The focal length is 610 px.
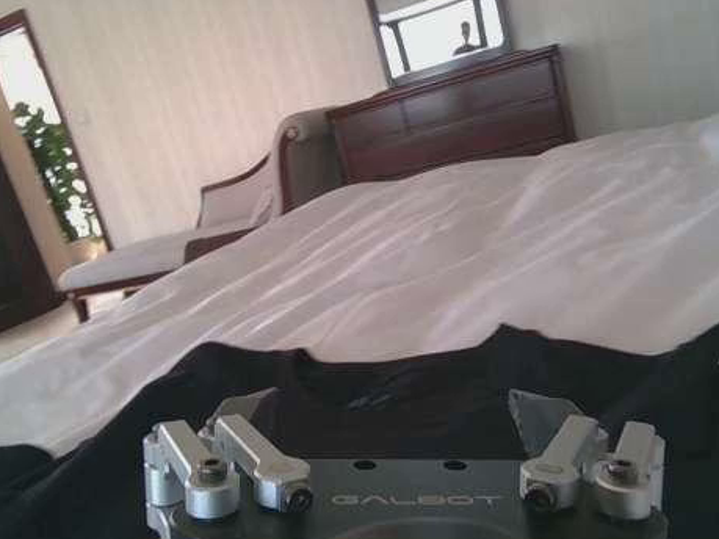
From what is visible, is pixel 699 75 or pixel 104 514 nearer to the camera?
pixel 104 514

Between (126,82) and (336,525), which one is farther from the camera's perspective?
(126,82)

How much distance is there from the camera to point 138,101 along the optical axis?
13.093 ft

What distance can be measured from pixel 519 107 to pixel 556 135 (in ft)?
0.699

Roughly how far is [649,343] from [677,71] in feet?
9.985

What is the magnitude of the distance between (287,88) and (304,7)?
1.521ft

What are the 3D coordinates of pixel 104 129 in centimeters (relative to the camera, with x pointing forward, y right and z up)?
(415.1, -172.6, 94.9)

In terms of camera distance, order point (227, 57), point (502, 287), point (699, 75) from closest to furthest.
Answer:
point (502, 287) < point (699, 75) < point (227, 57)

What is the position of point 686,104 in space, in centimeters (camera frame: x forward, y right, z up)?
(295.8, 160.0, 80.8)

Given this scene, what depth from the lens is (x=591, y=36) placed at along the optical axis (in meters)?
3.011

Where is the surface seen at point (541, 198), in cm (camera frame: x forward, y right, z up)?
(86.8, 25.8, 10.1)

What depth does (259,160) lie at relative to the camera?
382.8 cm

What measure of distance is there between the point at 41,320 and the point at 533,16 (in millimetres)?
3844

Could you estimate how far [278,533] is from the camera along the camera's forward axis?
0.378 ft

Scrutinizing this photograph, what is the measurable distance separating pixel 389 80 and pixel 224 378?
122.29 inches

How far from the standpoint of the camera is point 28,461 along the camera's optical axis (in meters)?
0.405

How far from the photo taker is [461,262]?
669 millimetres

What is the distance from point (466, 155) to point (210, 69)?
177.5 cm

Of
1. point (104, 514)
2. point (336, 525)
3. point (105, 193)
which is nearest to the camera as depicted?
point (336, 525)

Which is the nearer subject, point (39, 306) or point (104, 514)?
point (104, 514)

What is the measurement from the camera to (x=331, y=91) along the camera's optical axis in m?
3.545

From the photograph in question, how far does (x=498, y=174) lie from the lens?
3.802 feet

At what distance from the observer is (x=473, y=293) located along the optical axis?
0.558 meters
